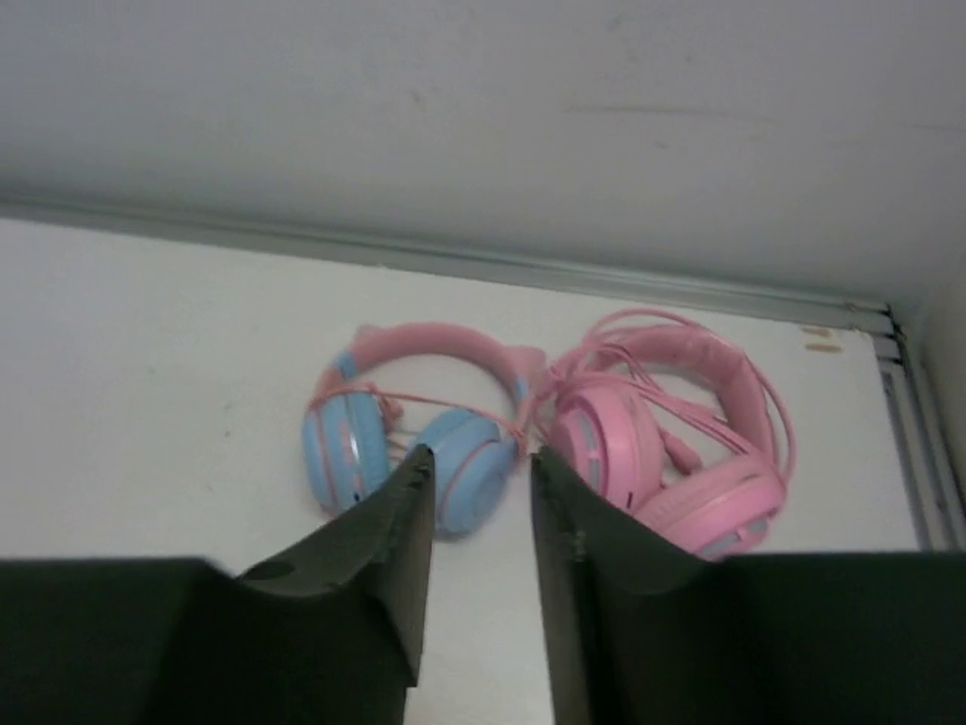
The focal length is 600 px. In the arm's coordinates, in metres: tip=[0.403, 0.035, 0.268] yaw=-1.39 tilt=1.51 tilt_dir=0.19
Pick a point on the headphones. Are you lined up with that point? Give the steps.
Headphones: pixel (350, 416)
Going straight down, the gripper lands at: (499, 683)
Gap right in the image ≈ -0.098 m
Gap up in the image ≈ 0.150 m
Image right, in the arm's axes = (cos(yaw), sin(yaw)) = (cos(-1.39), sin(-1.39)) = (0.180, -0.984)
Image up, in the arm's axes = (-sin(yaw), cos(yaw)) = (0.984, 0.180)
Move = gap right × image right + gap up × image up = -0.098 × (0.180, -0.984) + 0.150 × (0.984, 0.180) = (0.130, 0.123) m
Goal = tip + move = (0.403, 0.035) + (0.130, 0.123) = (0.533, 0.158) m
Length of the move = √(0.130² + 0.123²) = 0.179 m
Lined up (within 0.02 m)? 0.179 ≥ 0.02, so no
